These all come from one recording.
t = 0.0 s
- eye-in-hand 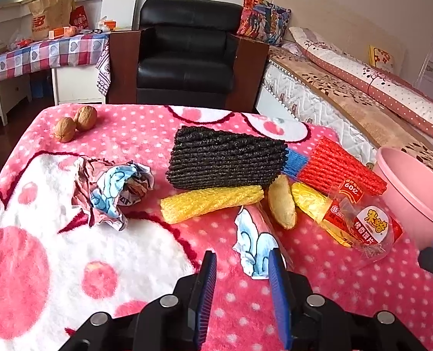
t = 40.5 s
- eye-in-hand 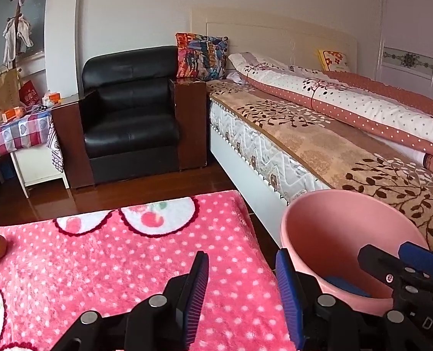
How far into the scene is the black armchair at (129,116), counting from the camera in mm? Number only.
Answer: 1364
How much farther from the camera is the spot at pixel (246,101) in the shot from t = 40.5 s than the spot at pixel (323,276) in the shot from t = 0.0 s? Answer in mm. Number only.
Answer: 864
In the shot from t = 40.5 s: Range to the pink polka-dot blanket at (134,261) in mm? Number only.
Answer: 275
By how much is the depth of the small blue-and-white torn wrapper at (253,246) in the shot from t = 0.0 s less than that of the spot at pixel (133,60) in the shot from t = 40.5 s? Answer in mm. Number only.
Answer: 1356
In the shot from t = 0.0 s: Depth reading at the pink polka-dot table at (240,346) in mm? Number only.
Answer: 125
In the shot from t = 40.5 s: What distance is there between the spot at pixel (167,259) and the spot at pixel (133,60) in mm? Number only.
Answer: 1683
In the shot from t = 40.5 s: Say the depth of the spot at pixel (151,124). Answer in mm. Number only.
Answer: 1295
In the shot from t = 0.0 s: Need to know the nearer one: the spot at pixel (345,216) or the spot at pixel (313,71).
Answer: spot at pixel (345,216)
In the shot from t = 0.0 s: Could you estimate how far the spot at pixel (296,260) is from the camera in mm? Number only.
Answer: 189
